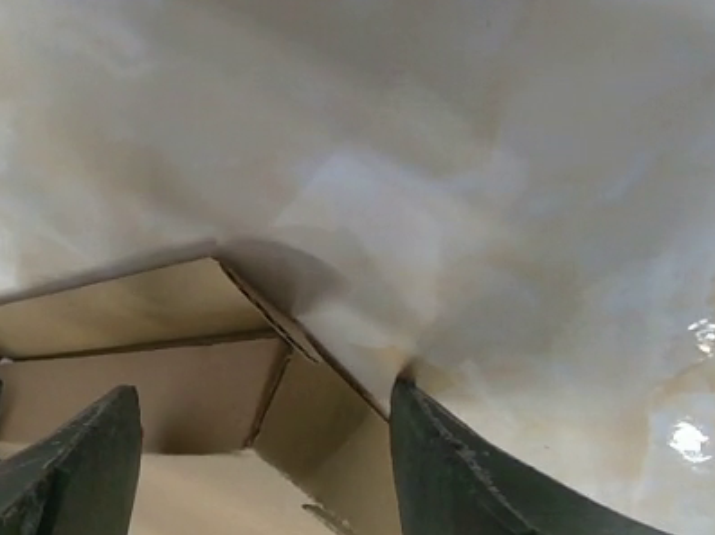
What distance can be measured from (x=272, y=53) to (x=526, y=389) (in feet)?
0.257

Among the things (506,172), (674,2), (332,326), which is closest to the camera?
(674,2)

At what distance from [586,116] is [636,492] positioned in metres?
0.098

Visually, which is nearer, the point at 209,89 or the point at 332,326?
the point at 209,89

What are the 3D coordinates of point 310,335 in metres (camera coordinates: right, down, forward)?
(-0.010, 0.014, 0.144)

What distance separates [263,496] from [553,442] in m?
0.061

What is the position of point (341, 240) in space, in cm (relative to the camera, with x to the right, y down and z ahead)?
(-0.3, -0.4, 11.6)

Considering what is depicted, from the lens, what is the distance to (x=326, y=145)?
101mm

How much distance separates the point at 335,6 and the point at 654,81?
36mm

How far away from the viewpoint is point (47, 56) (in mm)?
104

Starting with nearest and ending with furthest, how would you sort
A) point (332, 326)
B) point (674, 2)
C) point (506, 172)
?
point (674, 2) < point (506, 172) < point (332, 326)

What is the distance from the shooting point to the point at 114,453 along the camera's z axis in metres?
0.116

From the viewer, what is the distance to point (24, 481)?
0.085 meters

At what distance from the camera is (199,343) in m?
0.155

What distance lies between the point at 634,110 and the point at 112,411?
92mm

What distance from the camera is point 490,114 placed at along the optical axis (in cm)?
8.8

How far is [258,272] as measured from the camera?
0.132 metres

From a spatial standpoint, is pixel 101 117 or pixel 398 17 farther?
pixel 101 117

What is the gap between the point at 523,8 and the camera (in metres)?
0.077

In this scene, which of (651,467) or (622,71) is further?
(651,467)

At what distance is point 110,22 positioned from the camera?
95 millimetres

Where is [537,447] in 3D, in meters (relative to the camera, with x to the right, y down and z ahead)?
(0.037, 0.038, 0.150)

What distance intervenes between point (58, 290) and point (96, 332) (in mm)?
14
